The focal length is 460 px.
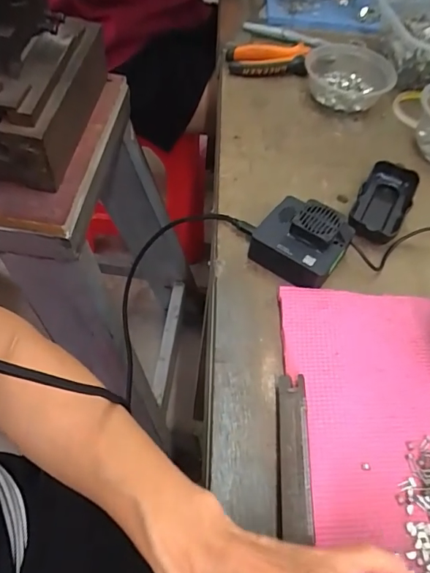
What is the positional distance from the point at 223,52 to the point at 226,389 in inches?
19.49

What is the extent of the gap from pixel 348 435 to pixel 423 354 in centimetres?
10.4

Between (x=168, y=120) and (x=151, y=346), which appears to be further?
(x=151, y=346)

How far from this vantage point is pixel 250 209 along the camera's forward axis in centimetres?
48.6

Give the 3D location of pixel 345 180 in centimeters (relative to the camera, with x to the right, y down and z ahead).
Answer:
(14.6, -11.8, 51.3)

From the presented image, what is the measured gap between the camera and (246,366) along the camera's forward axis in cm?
38.4

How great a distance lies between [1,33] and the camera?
0.467 meters

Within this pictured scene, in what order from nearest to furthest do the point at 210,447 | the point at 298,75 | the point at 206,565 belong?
the point at 206,565
the point at 210,447
the point at 298,75

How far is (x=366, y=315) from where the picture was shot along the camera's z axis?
1.336 ft

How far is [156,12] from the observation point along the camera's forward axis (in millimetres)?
756

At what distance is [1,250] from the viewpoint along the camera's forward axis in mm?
551

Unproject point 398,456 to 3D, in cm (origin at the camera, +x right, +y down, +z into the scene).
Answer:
(13.6, 12.6, 34.0)

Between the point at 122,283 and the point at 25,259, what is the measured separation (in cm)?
67.5

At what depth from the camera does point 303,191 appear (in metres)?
0.512

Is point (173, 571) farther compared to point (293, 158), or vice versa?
point (293, 158)

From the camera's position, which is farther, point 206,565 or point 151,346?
point 151,346

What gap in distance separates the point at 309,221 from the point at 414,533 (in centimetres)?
25.8

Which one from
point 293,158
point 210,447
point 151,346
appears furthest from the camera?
point 151,346

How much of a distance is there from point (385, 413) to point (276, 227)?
0.188 m

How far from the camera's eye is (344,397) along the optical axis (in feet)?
1.197

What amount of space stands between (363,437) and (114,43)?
0.871m

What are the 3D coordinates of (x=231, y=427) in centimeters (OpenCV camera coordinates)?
(1.3, 10.9, 35.4)

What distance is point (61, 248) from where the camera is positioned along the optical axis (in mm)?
533
